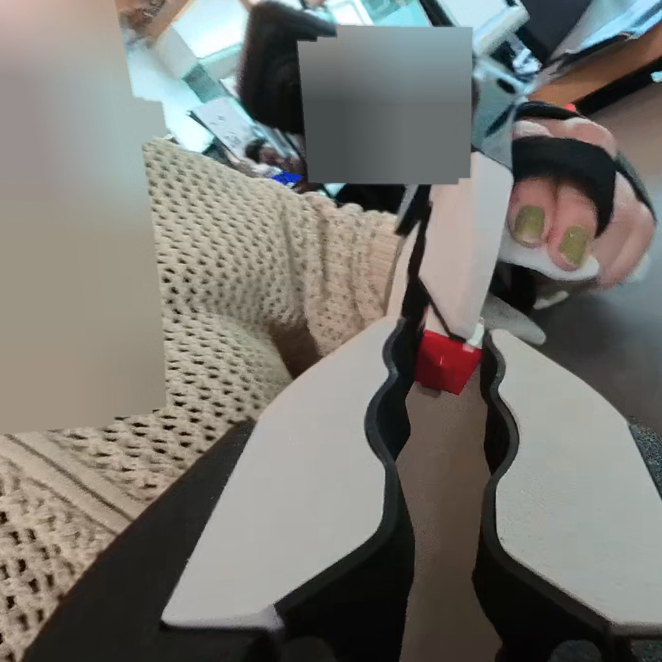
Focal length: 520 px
Between the surface at (317, 567) and the surface at (31, 472), the one closer to the camera is the surface at (317, 567).
Between the surface at (592, 449) and the surface at (194, 192), the one closer to the camera is the surface at (592, 449).
Between the surface at (191, 656) and the surface at (602, 87), the one closer to the camera is the surface at (191, 656).
The distance from the camera to the surface at (147, 457) is 25.5 centimeters.
The surface at (147, 457) and the surface at (592, 449) sit about 21.8 centimeters from each other.
